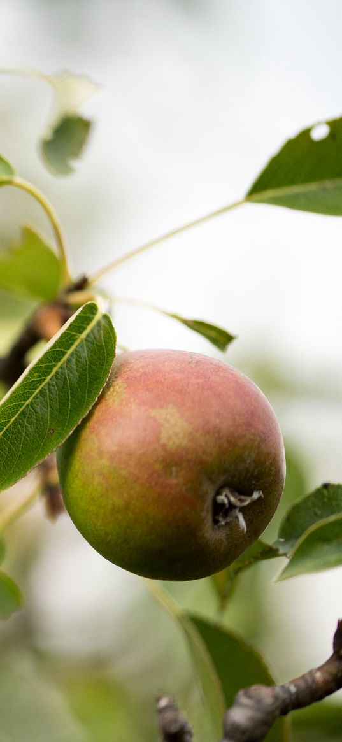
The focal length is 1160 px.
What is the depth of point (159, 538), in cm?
25.8
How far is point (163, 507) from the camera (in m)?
0.257
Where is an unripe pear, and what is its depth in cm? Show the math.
Location: (172, 466)
Endpoints: (130, 570), (217, 361)
Apparent size = √((217 − 130)² + (570 − 361)²) = 226 px
True size ≈ 5.2 cm
Depth = focal length × true size ÷ apparent size = 1160 × 5.2 ÷ 226 = 26.7 cm
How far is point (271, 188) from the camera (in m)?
0.350
